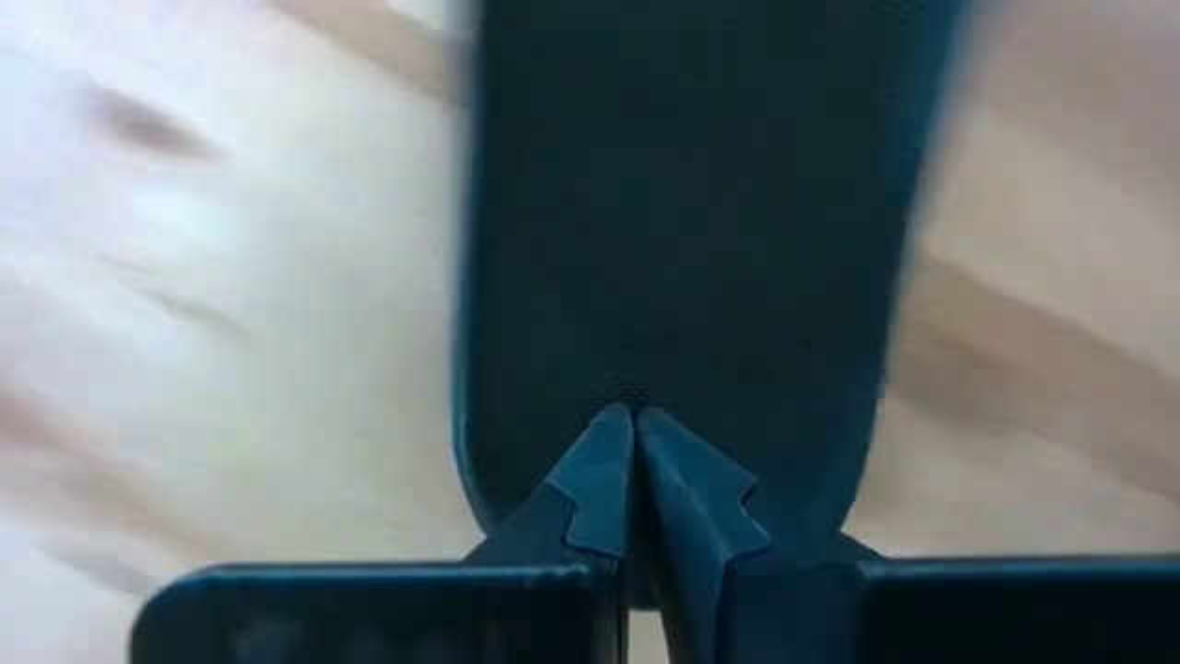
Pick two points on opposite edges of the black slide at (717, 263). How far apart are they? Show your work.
True span ≈ 8.0 cm
Edges: (465, 257), (898, 269)
Span in the image = √((898 - 465)² + (269 - 257)²) = 433 px
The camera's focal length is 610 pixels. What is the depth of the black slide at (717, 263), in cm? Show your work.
Distance = focal length · true span / span in the image = 610 · 8.0 / 433 = 11.3 cm
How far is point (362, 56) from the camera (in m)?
0.112
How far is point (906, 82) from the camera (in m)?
0.110
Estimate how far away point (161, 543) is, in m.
0.115
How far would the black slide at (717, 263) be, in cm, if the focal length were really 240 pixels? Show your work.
Distance = focal length · true span / span in the image = 240 · 8.0 / 433 = 4.4 cm
